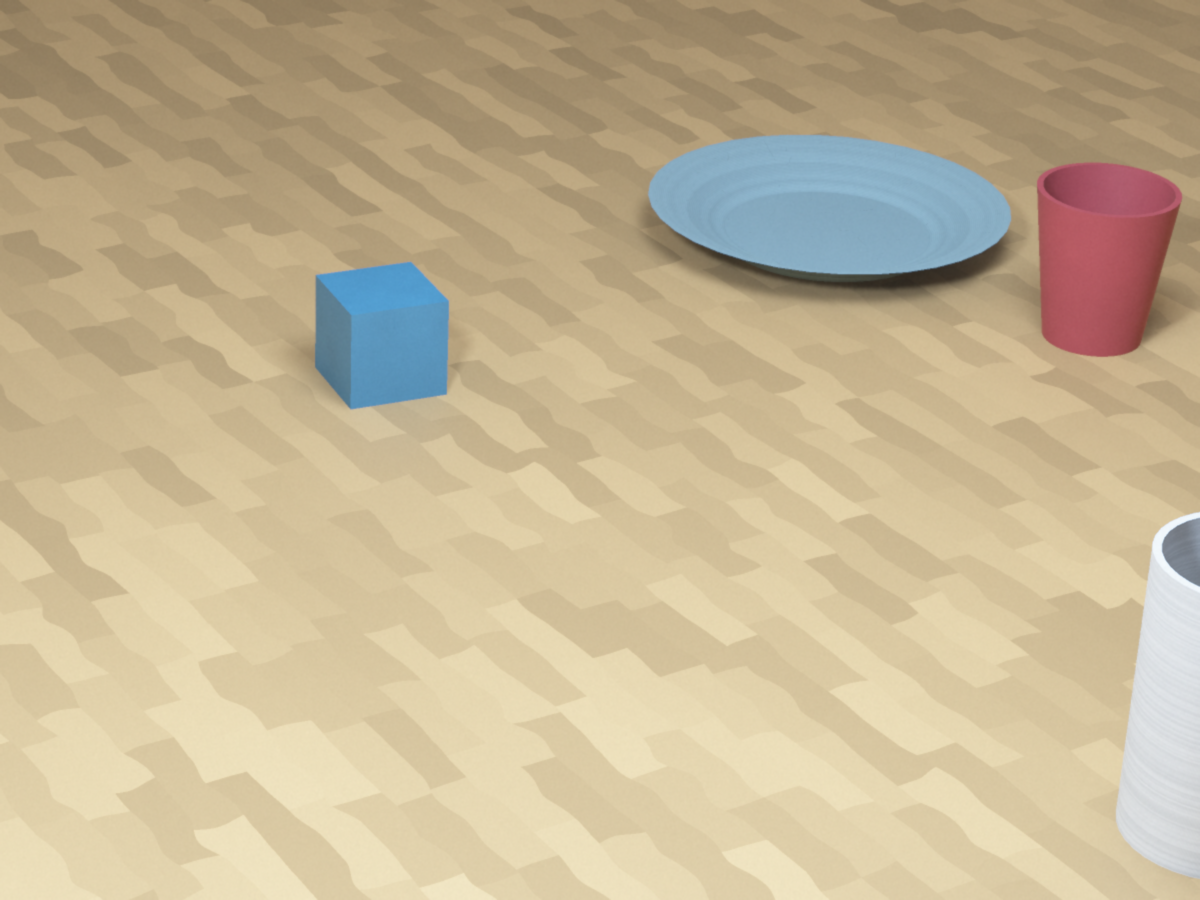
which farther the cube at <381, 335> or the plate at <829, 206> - The plate
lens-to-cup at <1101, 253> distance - 1.5 meters
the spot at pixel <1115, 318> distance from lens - 1.5 meters
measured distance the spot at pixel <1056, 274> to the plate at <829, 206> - 0.2 meters
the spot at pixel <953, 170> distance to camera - 1.7 meters
